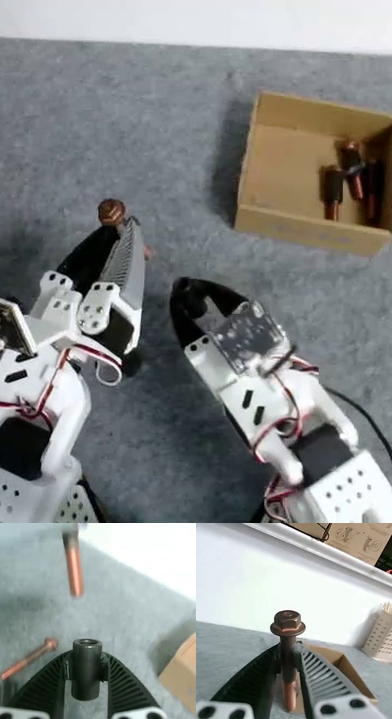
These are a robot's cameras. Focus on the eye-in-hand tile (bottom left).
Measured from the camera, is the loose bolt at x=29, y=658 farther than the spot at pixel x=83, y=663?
Yep.
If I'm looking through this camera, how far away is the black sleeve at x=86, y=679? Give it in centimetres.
10.5cm.
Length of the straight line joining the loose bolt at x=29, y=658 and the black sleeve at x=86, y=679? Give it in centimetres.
13.6cm.
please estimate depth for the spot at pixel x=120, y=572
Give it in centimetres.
45.9cm.
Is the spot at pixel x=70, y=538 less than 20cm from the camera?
Yep.
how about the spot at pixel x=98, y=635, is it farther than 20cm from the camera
Yep.
